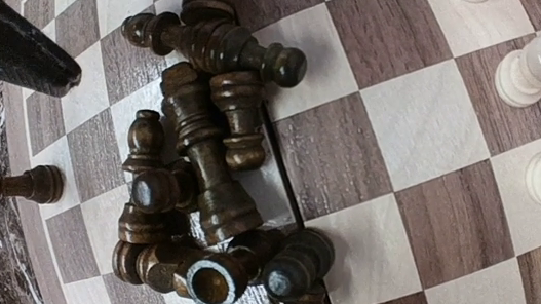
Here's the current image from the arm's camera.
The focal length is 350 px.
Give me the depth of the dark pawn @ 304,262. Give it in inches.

3.2 in from the camera.

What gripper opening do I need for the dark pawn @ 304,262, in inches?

Probably around 0.4 in.

